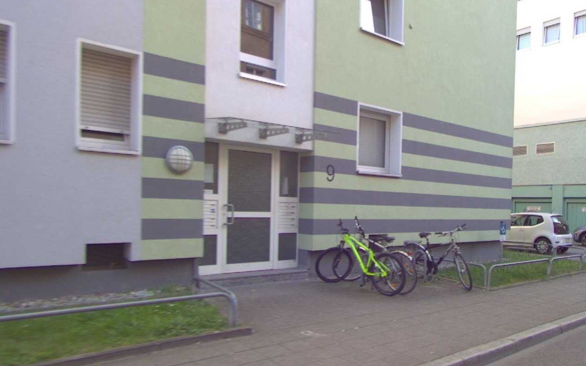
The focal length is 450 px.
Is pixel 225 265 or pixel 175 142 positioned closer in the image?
pixel 175 142

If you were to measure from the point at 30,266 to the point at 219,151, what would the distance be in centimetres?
307

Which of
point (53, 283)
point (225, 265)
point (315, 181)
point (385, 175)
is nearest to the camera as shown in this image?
point (53, 283)

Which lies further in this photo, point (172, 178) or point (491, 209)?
point (491, 209)

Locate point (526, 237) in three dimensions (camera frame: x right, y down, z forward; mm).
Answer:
(8653, 1918, 16055)

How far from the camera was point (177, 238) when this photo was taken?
22.4 ft

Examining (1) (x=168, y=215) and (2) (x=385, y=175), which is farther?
(2) (x=385, y=175)

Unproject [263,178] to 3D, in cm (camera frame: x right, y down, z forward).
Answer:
(-52, -7, 820)

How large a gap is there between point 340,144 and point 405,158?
188 centimetres

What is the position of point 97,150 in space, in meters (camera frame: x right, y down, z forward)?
(-2.54, -0.39, 6.26)

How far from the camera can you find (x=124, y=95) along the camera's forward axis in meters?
6.77

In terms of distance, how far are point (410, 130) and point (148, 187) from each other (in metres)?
5.74

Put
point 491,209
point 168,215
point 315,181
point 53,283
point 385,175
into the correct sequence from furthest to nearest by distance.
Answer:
point 491,209
point 385,175
point 315,181
point 168,215
point 53,283

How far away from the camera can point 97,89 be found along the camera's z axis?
656cm

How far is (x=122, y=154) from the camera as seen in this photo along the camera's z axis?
646 cm

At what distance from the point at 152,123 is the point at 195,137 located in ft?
2.12

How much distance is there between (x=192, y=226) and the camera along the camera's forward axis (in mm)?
6929

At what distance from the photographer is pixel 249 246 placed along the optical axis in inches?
313

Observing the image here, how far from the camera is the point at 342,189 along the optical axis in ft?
28.3

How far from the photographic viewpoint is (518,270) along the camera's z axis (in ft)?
29.9

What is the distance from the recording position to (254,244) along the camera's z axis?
803 centimetres

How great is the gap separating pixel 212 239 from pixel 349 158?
3.02 meters

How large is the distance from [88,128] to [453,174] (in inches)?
309
